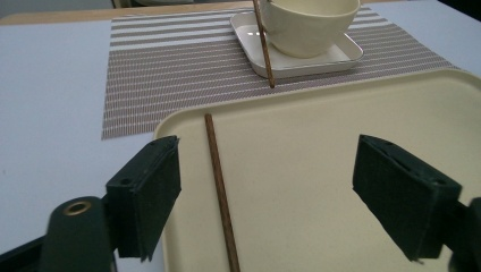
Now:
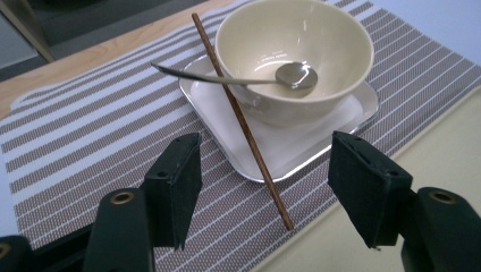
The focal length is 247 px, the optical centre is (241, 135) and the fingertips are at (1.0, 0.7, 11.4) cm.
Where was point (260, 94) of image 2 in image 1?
[278, 8]
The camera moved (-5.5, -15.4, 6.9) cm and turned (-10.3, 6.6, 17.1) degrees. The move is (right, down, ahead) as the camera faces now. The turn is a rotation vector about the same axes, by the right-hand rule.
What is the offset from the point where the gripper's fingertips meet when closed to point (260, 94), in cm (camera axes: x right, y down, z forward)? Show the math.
Same point in image 1: (278, 8)
Lens distortion: small
Without the rotation = (278, 8) rotated by (10.3, -6.6, -17.1) degrees = (202, -55)
Shift in y = -55 − 94 = -149 px
Pixels from centre = -55 − 135 = -190 px
Depth = (focal length × move down − pixels from centre × move ahead) ÷ shift = (247 × (-15.4) − (-190) × 6.9) ÷ (-149) = (-3803.8 − (-1311)) ÷ (-149) = -2492.8 ÷ (-149) = 16.7 cm
Right of the camera = (x − centre x) × depth ÷ focal length = (260 − 241) × 16.7 ÷ 247 = 1.3 cm
Down from the camera = (y − centre y) × depth ÷ focal length = (94 − 135) × 16.7 ÷ 247 = -2.8 cm
From the fingertips = (right, down, depth) − fingertips = (1.3, -2.8, 16.7) − (1.0, 0.7, 11.4) = (0.3, -3.5, 5.3) cm
Is that point where the fingertips would close? no
